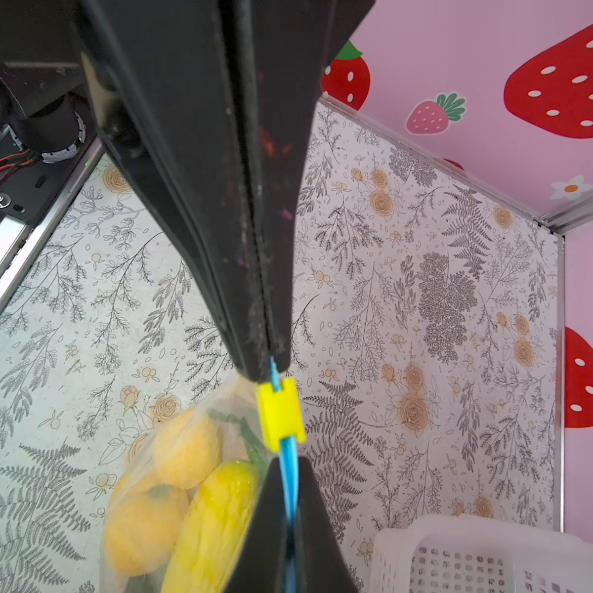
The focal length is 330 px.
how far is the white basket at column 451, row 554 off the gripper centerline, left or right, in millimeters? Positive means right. +192
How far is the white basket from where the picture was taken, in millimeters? 389
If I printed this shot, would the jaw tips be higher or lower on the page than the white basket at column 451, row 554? higher
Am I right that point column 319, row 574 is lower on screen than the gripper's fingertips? yes
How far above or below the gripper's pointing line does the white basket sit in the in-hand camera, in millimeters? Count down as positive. +349
